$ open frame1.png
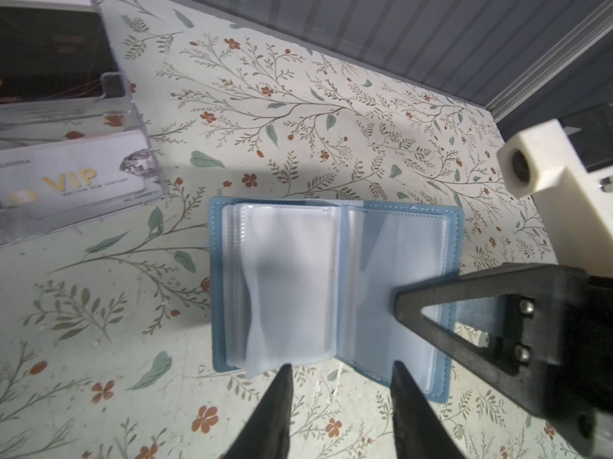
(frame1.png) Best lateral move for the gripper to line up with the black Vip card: left.
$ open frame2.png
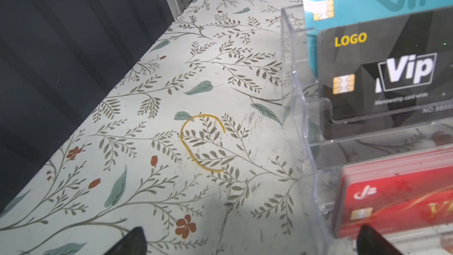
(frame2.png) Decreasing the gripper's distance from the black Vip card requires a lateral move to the right.
